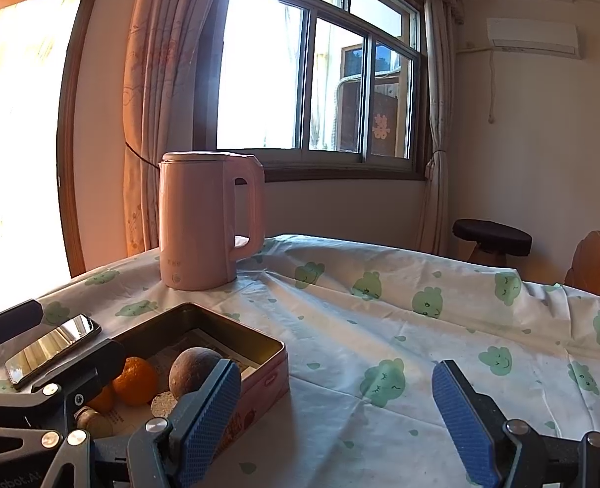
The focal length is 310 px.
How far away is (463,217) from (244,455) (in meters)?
2.574

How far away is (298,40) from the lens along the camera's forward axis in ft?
4.568

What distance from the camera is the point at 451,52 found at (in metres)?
1.891

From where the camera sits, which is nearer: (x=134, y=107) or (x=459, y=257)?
(x=134, y=107)

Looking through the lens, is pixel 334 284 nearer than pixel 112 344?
No

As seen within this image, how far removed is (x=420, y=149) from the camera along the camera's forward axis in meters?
2.171

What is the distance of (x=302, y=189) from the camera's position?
1521 mm

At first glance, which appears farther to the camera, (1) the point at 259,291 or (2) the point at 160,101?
(2) the point at 160,101

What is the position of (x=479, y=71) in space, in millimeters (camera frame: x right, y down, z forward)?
(1435, -1524, 1939)

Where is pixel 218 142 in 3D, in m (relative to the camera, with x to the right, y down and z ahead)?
(-0.369, -0.455, 1.273)

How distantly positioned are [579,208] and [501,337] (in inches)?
86.22

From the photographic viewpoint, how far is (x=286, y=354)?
0.252m

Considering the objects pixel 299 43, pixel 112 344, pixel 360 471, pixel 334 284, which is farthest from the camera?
pixel 299 43

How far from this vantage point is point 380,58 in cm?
182.0

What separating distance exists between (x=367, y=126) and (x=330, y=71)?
43.1 centimetres

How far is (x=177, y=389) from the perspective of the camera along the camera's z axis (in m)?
0.181

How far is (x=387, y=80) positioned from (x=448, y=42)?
69.6 cm

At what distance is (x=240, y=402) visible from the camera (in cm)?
20.3

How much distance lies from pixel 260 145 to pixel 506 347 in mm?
1367

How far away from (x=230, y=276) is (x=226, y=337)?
19.8 cm

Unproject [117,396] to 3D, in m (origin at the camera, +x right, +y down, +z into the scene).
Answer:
(-0.182, 0.138, 0.229)

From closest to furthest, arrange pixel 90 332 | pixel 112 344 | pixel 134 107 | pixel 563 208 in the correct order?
pixel 112 344, pixel 90 332, pixel 134 107, pixel 563 208

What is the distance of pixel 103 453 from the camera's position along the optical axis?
59 millimetres
